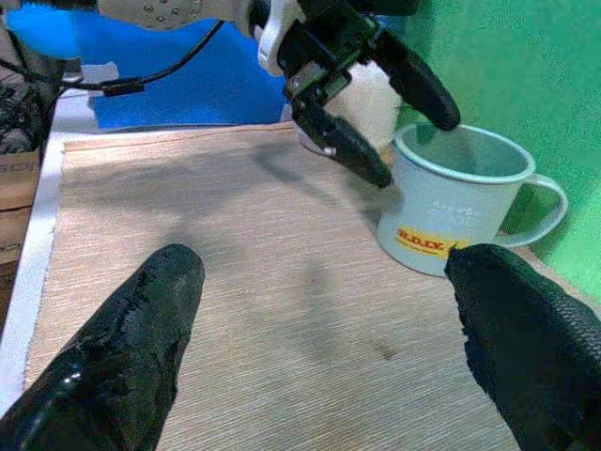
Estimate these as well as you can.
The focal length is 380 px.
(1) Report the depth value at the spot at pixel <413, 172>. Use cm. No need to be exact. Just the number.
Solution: 23
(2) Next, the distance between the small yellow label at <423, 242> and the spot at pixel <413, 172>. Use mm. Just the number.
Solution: 49
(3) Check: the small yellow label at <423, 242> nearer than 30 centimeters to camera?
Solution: yes
